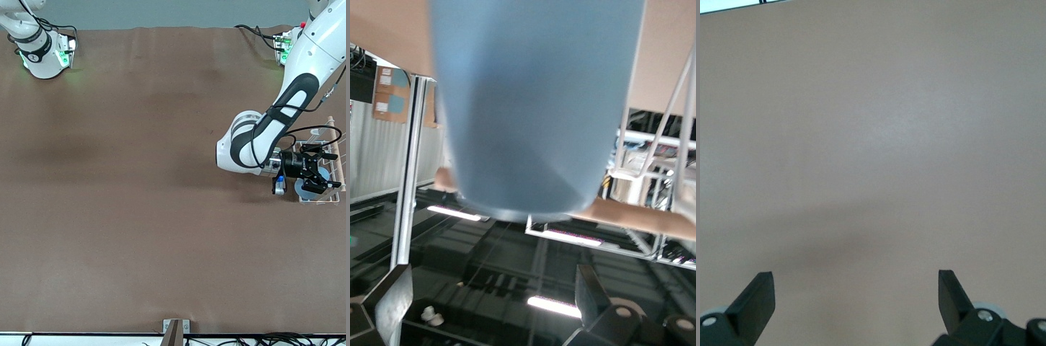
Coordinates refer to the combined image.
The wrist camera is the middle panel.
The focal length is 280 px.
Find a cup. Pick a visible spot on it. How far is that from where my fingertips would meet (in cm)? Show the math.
Where the fingertips would meet: at (493, 281), depth ≈ 16.4 cm
Cup: at (534, 108), depth ≈ 10.7 cm
Forward = object depth - fingertip depth = 10.7 - 16.4 = -5.7 cm
Right of the fingertips ≈ 1.9 cm
Down from the fingertips ≈ -8.8 cm
Straight-line distance = √(forward² + right² + down²) = √((-5.7)² + 1.9² + (-8.8)²) = 10.7 cm
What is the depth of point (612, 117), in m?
0.116
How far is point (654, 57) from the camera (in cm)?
37.2
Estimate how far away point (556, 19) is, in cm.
10.2
